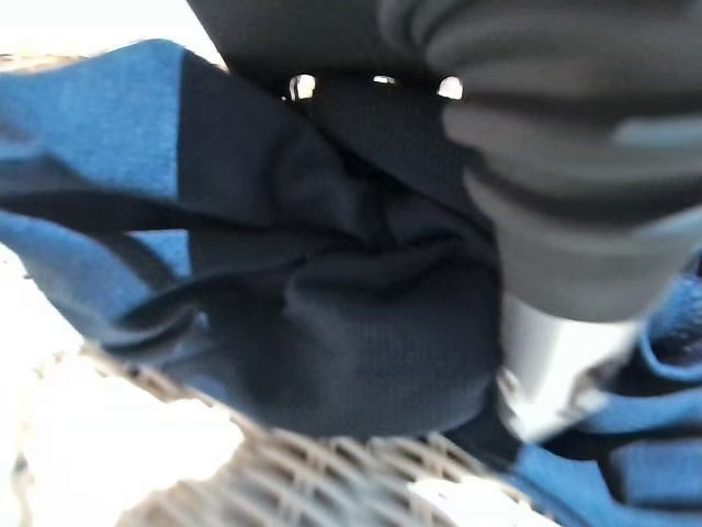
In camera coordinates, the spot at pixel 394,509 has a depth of 7 centimeters.
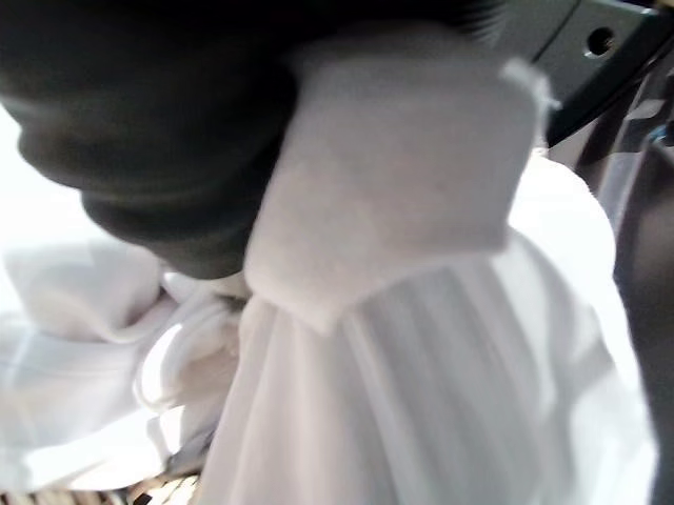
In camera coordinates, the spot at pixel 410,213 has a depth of 7 centimeters.
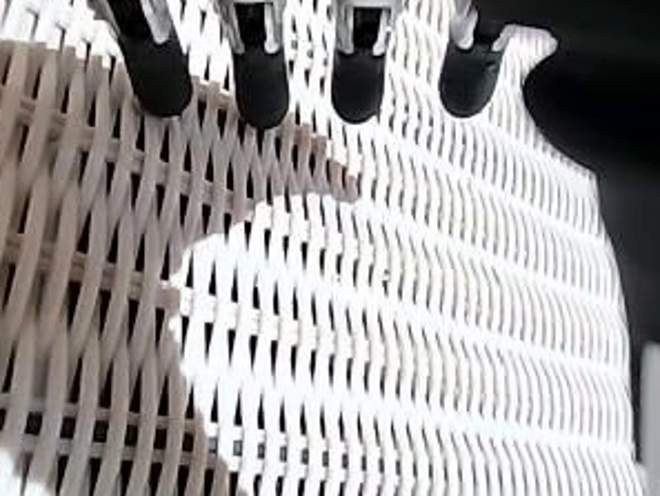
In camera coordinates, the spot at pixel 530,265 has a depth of 22 centimeters.
